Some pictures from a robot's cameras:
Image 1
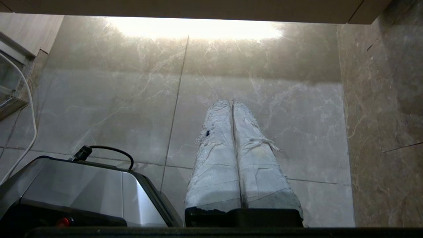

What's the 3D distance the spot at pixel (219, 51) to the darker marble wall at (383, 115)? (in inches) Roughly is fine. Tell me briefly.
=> The distance is about 21 inches.
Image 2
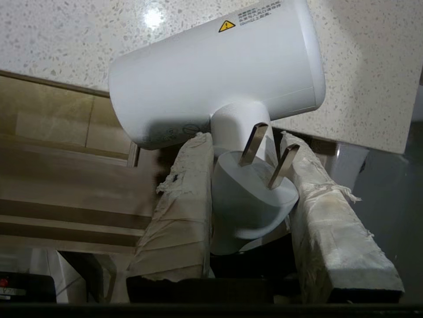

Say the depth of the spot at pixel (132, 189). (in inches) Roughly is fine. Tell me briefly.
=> Roughly 32 inches.
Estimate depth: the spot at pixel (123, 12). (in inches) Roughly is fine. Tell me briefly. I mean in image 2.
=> Estimated at 11 inches.
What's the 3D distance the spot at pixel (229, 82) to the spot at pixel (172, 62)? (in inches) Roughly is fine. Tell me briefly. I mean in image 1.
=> roughly 8 inches
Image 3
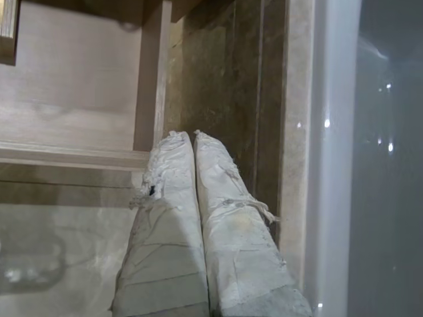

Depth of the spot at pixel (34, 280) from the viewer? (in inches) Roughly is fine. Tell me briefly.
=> 34 inches from the camera.
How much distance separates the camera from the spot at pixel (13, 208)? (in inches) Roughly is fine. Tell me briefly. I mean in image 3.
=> Looks like 33 inches.
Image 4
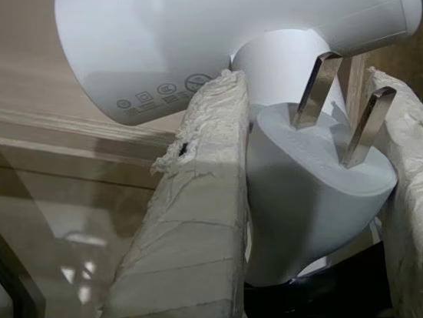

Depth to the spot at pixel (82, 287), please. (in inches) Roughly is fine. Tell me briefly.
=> 36 inches or so.
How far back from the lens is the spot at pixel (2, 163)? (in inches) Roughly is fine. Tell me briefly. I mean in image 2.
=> That's 29 inches.
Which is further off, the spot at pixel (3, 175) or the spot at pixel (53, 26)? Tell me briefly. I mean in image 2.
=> the spot at pixel (3, 175)
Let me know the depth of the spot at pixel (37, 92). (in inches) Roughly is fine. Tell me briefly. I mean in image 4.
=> I'd estimate 25 inches.
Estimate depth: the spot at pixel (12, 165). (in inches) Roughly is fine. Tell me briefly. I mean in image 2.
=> Looks like 29 inches.
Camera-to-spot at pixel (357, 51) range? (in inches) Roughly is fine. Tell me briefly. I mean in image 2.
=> Around 13 inches.
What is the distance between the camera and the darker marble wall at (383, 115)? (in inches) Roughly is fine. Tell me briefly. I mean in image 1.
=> 20 inches from the camera.
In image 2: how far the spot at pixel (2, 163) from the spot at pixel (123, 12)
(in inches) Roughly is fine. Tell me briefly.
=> Roughly 26 inches in a straight line.
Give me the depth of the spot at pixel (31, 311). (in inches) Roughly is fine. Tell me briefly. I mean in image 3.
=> 34 inches from the camera.
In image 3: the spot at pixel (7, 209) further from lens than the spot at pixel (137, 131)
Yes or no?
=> Yes.
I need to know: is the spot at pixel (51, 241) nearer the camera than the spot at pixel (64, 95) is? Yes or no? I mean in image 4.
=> No.
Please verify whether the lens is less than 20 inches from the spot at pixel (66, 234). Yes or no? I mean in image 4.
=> No.
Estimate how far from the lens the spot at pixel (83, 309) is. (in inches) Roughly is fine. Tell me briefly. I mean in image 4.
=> The camera is 36 inches from the spot at pixel (83, 309).
